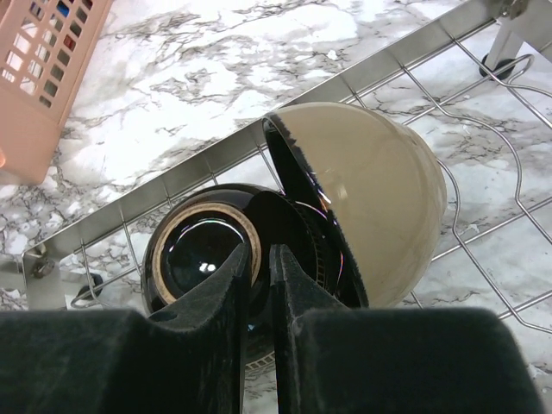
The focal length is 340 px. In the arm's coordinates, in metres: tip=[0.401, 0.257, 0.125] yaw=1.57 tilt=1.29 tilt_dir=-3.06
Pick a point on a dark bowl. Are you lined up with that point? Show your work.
Dark bowl: at (194, 259)
Where the gripper would land if it went straight down: (265, 253)
Gap right in the picture ≈ -0.033 m
Gap up in the picture ≈ -0.002 m
Picture right, in the arm's axes = (cos(yaw), sin(yaw)) = (cos(1.57), sin(1.57)) = (0.001, 1.000)
Picture up, in the arm's axes = (-sin(yaw), cos(yaw)) = (-1.000, 0.001)
Move = gap right × picture right + gap up × picture up = -0.033 × (0.001, 1.000) + (-0.002) × (-1.000, 0.001) = (0.002, -0.033) m
Goal = tip + move = (0.401, 0.257) + (0.002, -0.033) = (0.403, 0.224) m
Distance to move = √(0.002² + (-0.033)²) = 0.033 m
Lined up (within 0.02 m)? 0.033 ≥ 0.02, so no
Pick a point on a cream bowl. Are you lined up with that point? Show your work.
Cream bowl: at (379, 190)
Where the gripper would land if it went straight down: (265, 253)
Gap right in the picture ≈ 0.052 m
Gap up in the picture ≈ 0.016 m
Picture right, in the arm's axes = (cos(yaw), sin(yaw)) = (cos(1.57), sin(1.57)) = (0.001, 1.000)
Picture up, in the arm's axes = (-sin(yaw), cos(yaw)) = (-1.000, 0.001)
Move = gap right × picture right + gap up × picture up = 0.052 × (0.001, 1.000) + 0.016 × (-1.000, 0.001) = (-0.016, 0.052) m
Goal = tip + move = (0.401, 0.257) + (-0.016, 0.052) = (0.385, 0.309) m
Distance to move = √((-0.016)² + 0.052²) = 0.054 m
Lined up (within 0.02 m)? 0.054 ≥ 0.02, so no
